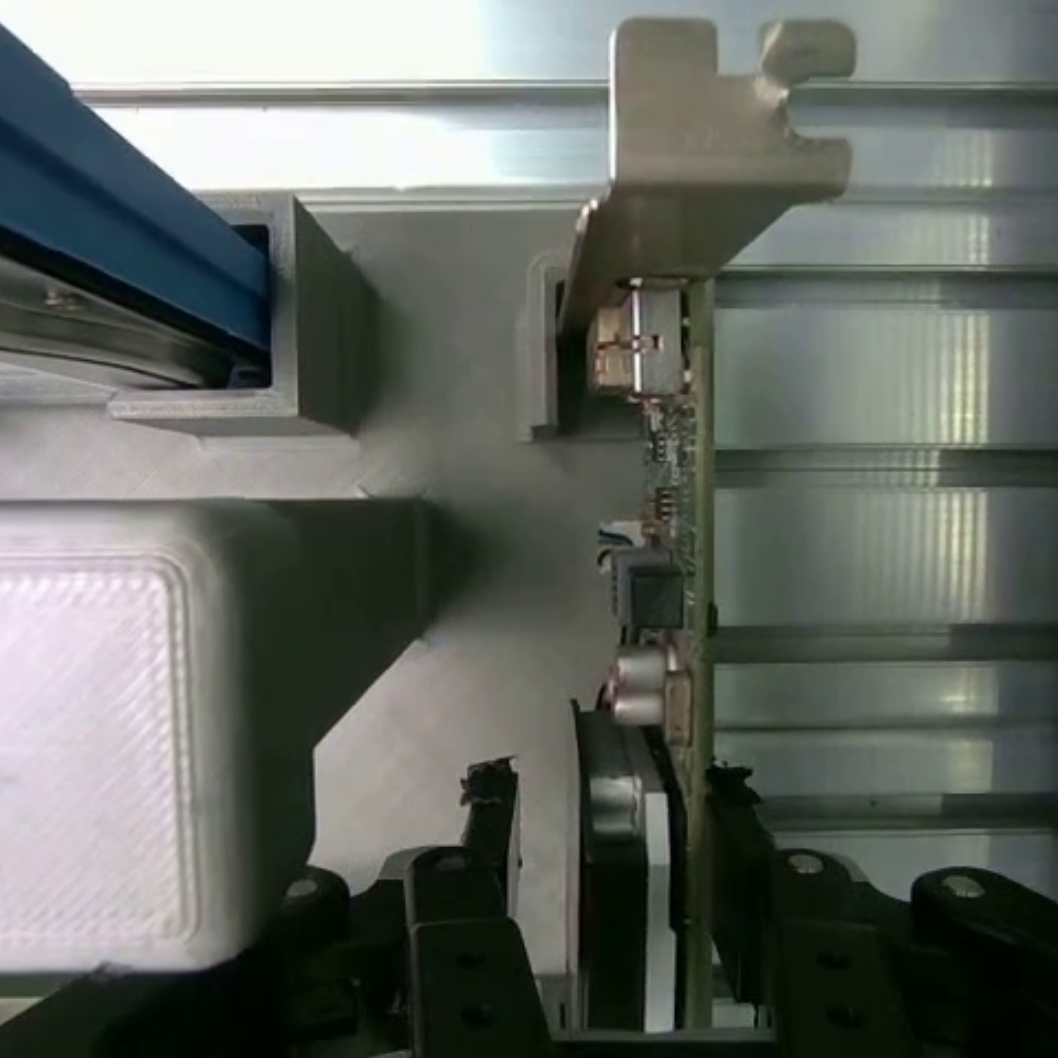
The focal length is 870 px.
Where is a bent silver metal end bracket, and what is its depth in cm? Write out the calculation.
Pixel: (710, 164)
Edges: (611, 172), (846, 182)
Apparent size = √((846 − 611)² + (182 − 172)²) = 235 px
Actual size ≈ 1.9 cm
Depth = focal length × actual size ÷ apparent size = 870 × 1.9 ÷ 235 = 7.0 cm
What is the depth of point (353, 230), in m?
0.19
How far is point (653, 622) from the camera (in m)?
0.12
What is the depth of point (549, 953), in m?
0.20
